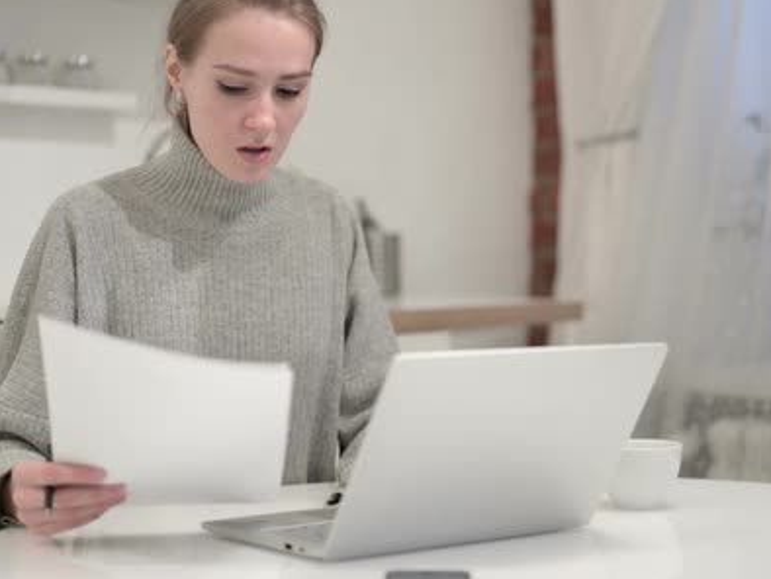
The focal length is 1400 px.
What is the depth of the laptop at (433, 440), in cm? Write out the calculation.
Endpoints: (202, 525), (614, 469)
True size ≈ 34.1 cm
Size in pixels = √((614 - 202)² + (525 - 469)²) = 416 px
Depth = focal length × true size / size in pixels = 1400 × 34.1 / 416 = 114.8 cm
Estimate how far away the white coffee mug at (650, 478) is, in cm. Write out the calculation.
Endpoints: (614, 474), (678, 474)
True size ≈ 6.3 cm
Size in pixels = 678 - 614 = 64 px
Depth = focal length × true size / size in pixels = 1400 × 6.3 / 64 = 137.8 cm
